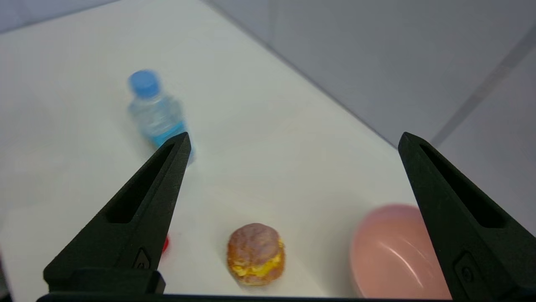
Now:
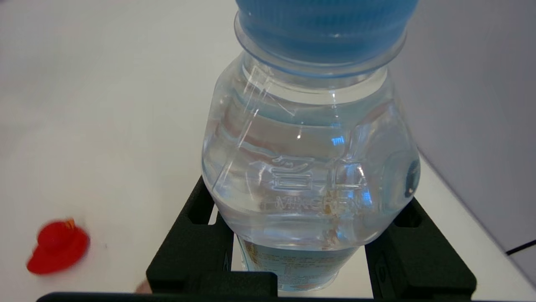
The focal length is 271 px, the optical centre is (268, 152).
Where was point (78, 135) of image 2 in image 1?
[106, 164]
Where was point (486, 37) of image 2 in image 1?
[384, 49]
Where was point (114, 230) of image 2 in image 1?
[177, 224]
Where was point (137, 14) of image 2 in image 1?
[95, 45]
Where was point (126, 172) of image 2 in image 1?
hidden
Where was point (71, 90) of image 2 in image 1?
[75, 127]
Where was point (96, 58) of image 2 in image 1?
[81, 94]
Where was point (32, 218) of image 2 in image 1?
hidden
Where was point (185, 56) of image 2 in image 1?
[162, 79]
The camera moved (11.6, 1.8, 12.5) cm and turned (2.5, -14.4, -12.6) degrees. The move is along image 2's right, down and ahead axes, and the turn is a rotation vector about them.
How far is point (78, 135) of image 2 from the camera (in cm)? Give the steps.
In image 1: (106, 164)
Lens distortion: small
Corrected for the turn = (106, 164) rotated by (-2.5, 14.4, 12.6) degrees = (187, 149)
Parallax in x = 187 - 78 = 109 px
Pixels from centre = 187 - 268 = -81 px
Depth = (focal length * move right - pixels from centre * move ahead) / parallax = (271 * 11.6 - (-81) * 12.5) / 109 = (3143.6 - (-1012.5)) / 109 = 4156.1 / 109 = 38.1 cm
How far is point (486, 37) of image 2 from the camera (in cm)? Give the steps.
In image 1: (384, 49)
Lens distortion: small
Corrected for the turn = (384, 49) rotated by (-2.5, 14.4, 12.6) degrees = (497, 86)
Parallax in y = 86 - 37 = 49 px
Pixels from centre = 86 - 152 = -66 px
Depth = (focal length * move down - pixels from centre * move ahead) / parallax = (271 * 1.8 - (-66) * 12.5) / 49 = (487.8 - (-825)) / 49 = 1312.8 / 49 = 26.8 cm
